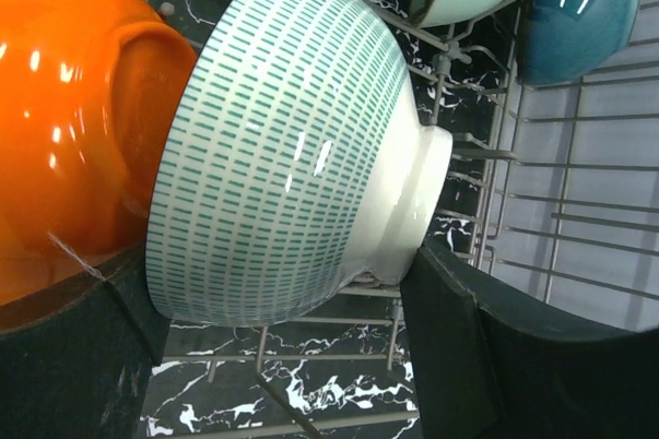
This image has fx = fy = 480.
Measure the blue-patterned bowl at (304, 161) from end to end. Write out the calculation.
Real size ≈ 8.9 cm
Edge pixels: (247, 324), (361, 1)
Apparent size = √((361 - 247)² + (324 - 1)²) = 343 px
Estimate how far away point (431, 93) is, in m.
0.381
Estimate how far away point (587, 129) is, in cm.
37.6
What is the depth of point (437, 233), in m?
0.400
